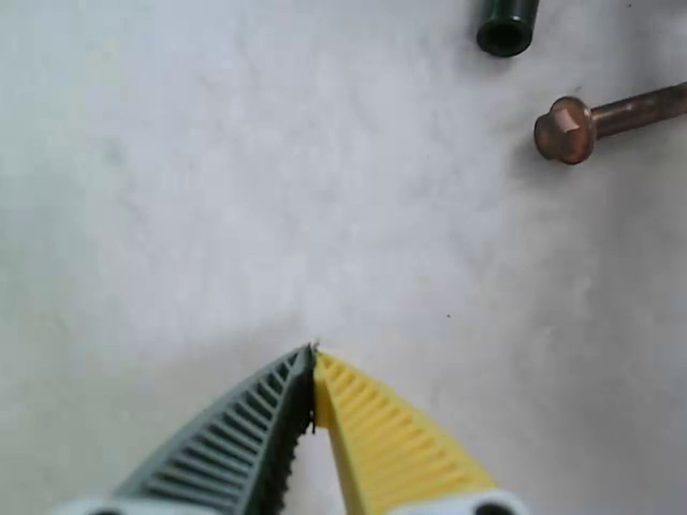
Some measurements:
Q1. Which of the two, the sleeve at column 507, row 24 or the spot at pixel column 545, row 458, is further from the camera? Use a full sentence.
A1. As for the sleeve at column 507, row 24 and the spot at pixel column 545, row 458, the farther away is the sleeve at column 507, row 24.

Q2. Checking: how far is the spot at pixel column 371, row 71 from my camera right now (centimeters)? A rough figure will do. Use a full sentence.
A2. In camera coordinates, the spot at pixel column 371, row 71 has a depth of 17 cm.

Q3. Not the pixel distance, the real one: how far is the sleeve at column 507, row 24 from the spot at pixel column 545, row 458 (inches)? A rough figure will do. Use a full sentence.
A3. The vector from the sleeve at column 507, row 24 to the spot at pixel column 545, row 458 has a length of 5 in.

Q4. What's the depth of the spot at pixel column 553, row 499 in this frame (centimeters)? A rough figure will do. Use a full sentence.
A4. In camera coordinates, the spot at pixel column 553, row 499 has a depth of 13 cm.

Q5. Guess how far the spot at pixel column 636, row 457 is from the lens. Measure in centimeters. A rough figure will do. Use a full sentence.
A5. Looking through the camera, the spot at pixel column 636, row 457 is about 14 cm away.

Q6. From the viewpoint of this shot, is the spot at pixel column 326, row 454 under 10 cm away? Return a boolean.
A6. False

